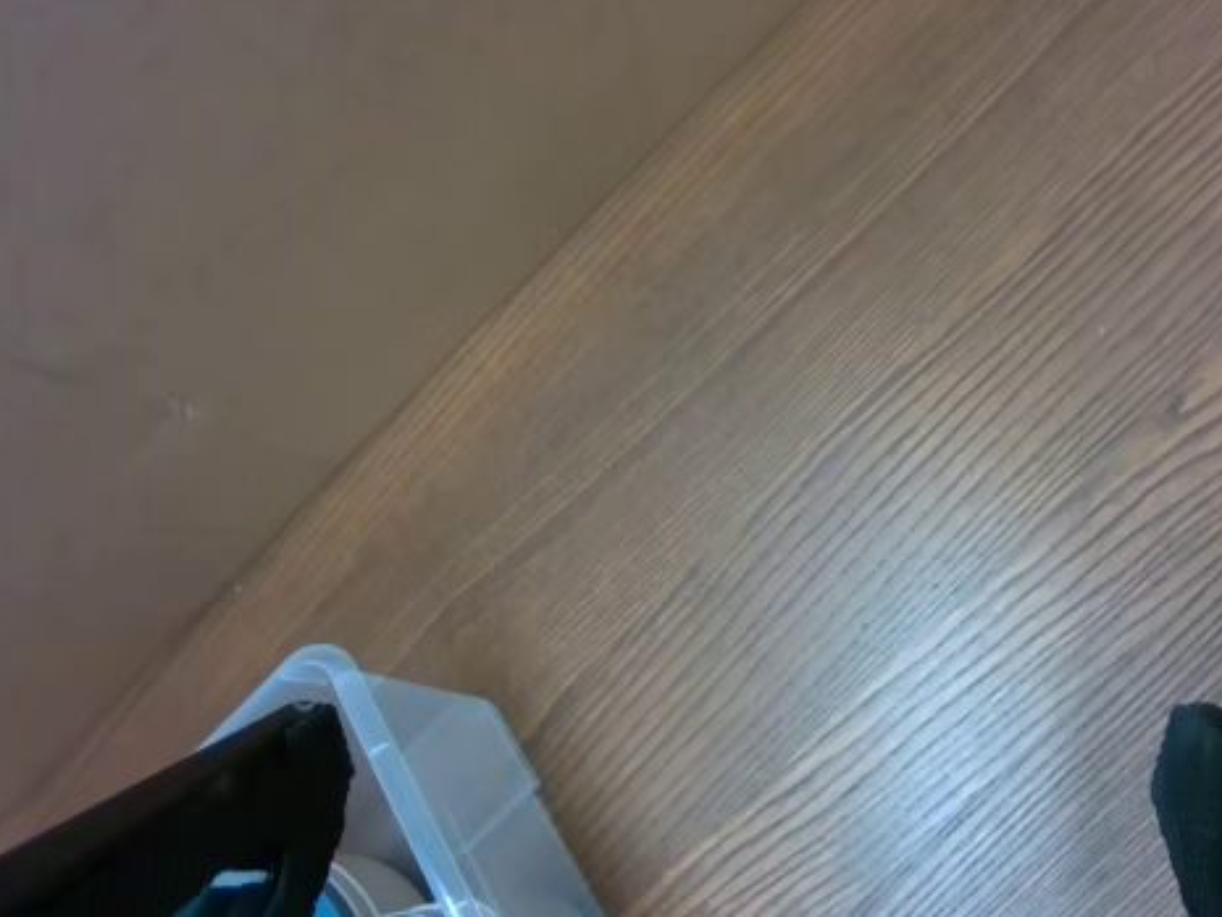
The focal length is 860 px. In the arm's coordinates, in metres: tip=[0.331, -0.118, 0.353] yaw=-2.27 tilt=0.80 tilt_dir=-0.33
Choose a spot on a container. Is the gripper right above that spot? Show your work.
Container: pixel (445, 821)
Where the gripper would land: (998, 724)
Gap right in the image: about -0.235 m
Gap up in the image: about -0.044 m
Image right, in the arm's axes = (cos(yaw), sin(yaw)) = (cos(-2.27), sin(-2.27)) = (-0.644, -0.765)
Image up, in the arm's axes = (-sin(yaw), cos(yaw)) = (0.765, -0.644)
Move = gap right * image right + gap up * image up = -0.235 * (-0.644, -0.765) + (-0.044) * (0.765, -0.644) = (0.118, 0.208) m
New position = tip + move = (0.331, -0.118) + (0.118, 0.208) = (0.449, 0.090) m
Length of the move = sqrt(0.118^2 + 0.208^2) = 0.239 m
Lined up (within 0.02 m)? 0.239 >= 0.02, so no
